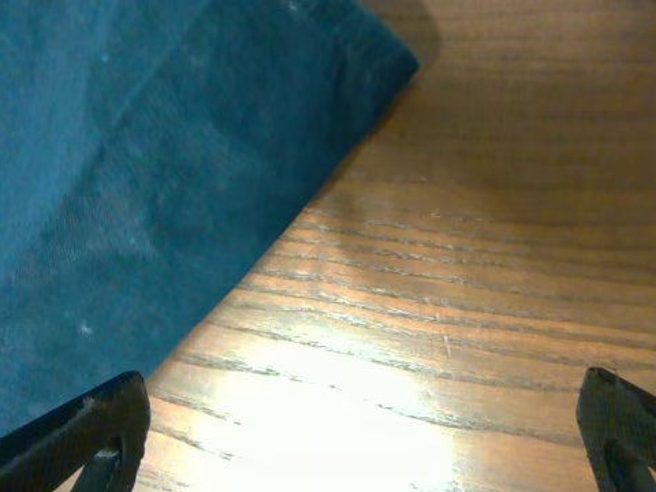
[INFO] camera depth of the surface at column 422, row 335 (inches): 6
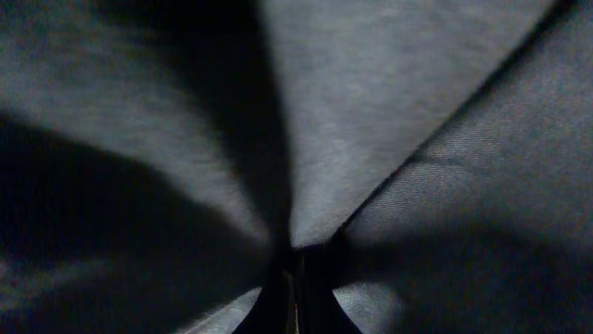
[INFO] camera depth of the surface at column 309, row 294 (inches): 3
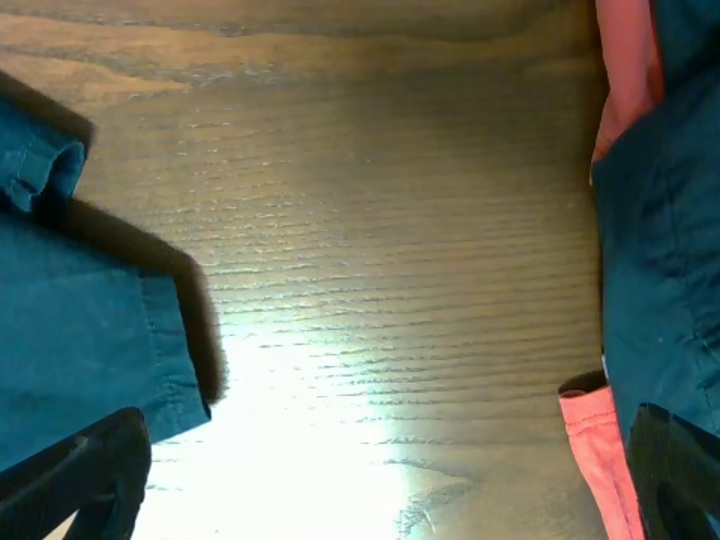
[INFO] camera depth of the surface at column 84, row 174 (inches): 8
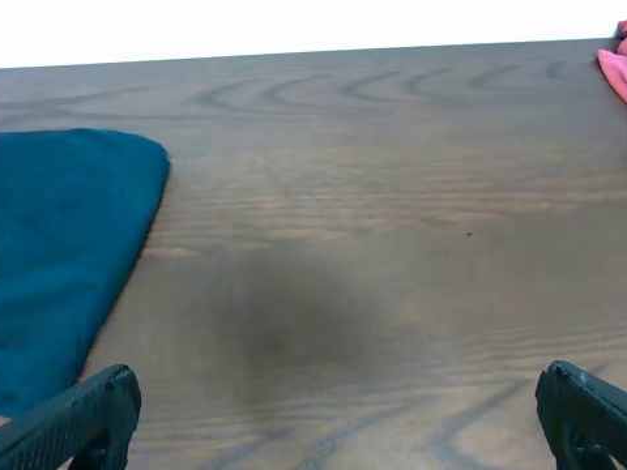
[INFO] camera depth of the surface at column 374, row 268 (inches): 17
